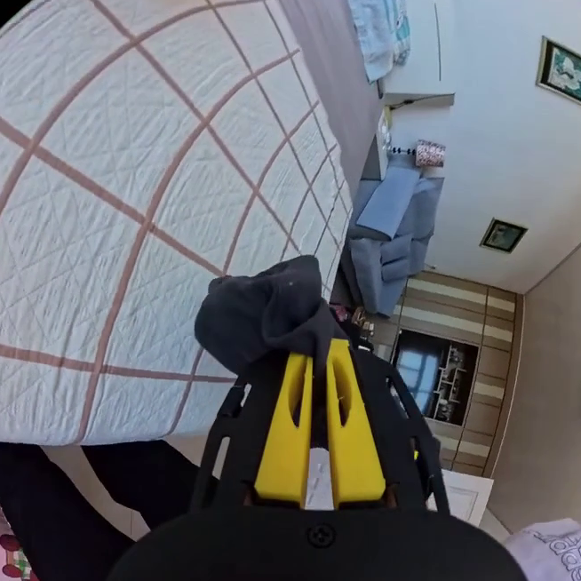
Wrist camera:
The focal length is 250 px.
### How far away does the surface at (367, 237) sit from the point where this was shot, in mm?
Around 1775 millimetres

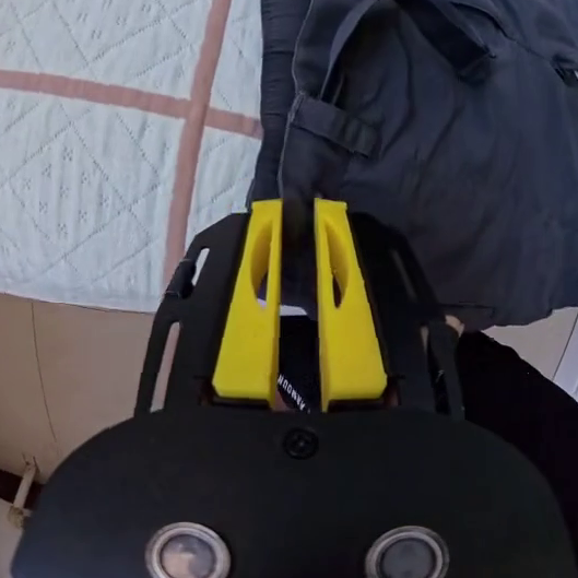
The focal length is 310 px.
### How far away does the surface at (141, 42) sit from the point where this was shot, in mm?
Around 116 millimetres

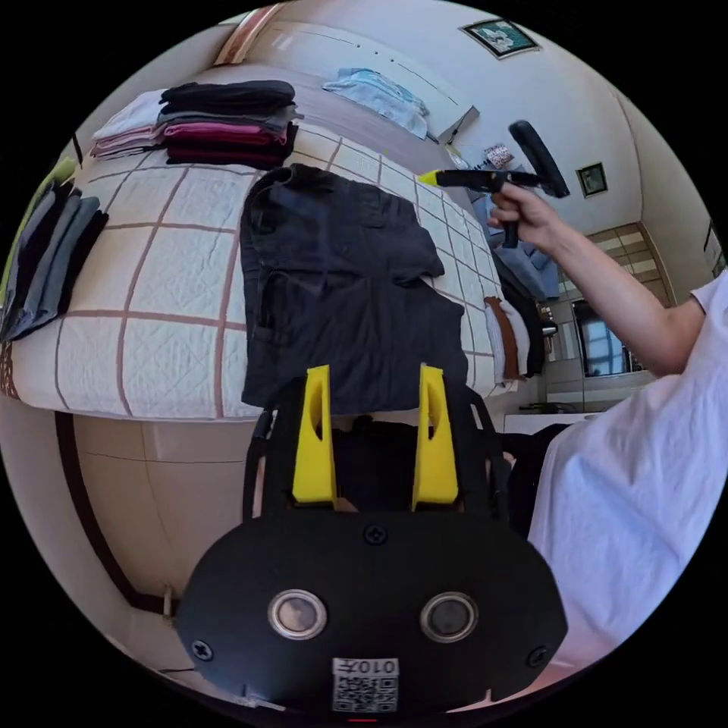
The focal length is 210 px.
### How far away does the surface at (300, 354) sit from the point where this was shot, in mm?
Around 312 millimetres

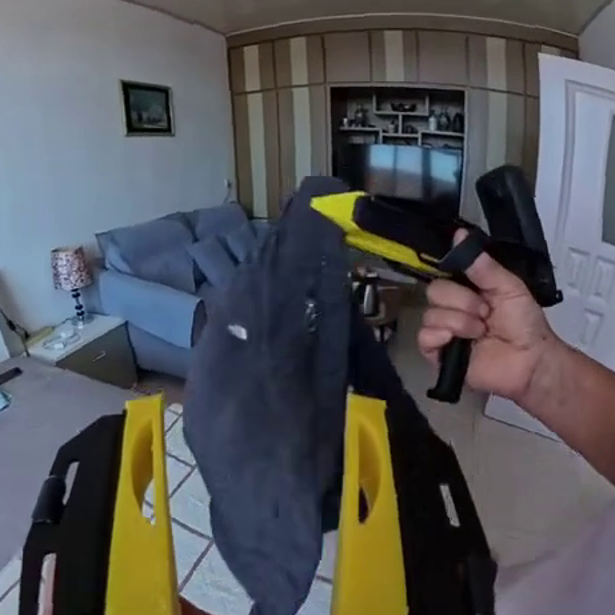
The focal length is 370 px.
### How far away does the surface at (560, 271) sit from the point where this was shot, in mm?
Around 1617 millimetres

